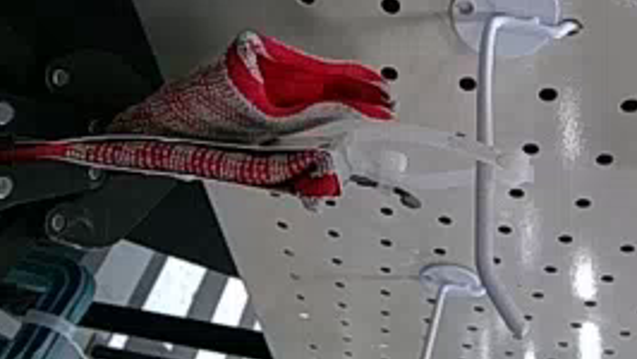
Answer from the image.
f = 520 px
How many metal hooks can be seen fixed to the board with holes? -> Two
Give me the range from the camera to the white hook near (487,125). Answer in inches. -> 5.1 in
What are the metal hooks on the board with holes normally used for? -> Hanging things up
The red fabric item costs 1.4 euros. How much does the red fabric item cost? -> The red fabric item costs 1.4 euros.
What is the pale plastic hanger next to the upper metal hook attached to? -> The red and whitish fabric item
